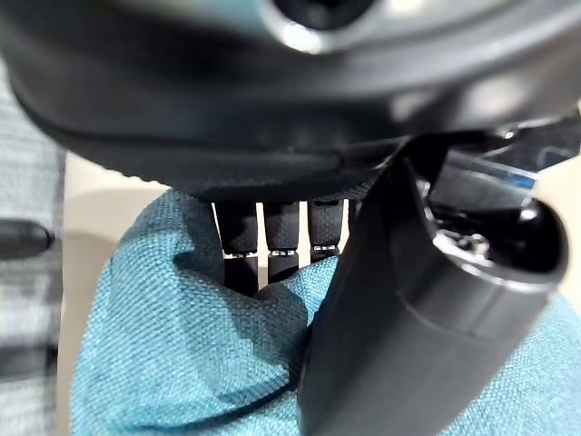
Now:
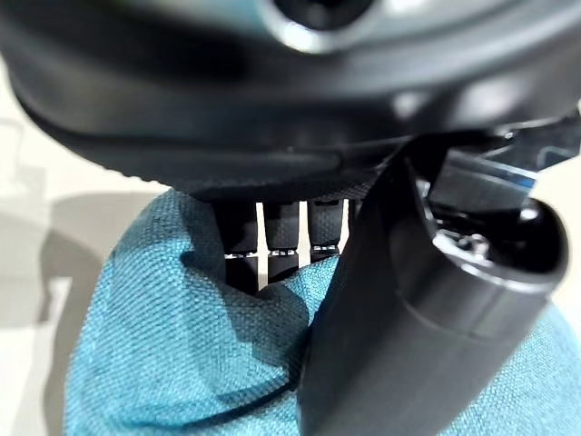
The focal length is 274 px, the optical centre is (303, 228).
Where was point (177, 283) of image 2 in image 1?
moved
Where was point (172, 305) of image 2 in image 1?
moved
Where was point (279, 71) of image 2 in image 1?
on the gripper
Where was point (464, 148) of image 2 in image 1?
on the gripper
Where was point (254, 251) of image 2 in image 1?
on the gripper
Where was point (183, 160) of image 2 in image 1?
on the gripper
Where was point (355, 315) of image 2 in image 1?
on the gripper
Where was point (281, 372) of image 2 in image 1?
moved
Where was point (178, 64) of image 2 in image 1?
on the gripper
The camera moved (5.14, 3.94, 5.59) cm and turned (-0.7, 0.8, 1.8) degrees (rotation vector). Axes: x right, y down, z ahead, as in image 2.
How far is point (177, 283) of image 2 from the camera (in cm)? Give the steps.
In image 1: it moved, so can't triangulate
Estimated depth ≈ 7.4 cm
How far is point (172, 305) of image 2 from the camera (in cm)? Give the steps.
In image 1: it moved, so can't triangulate
Estimated depth ≈ 7.3 cm
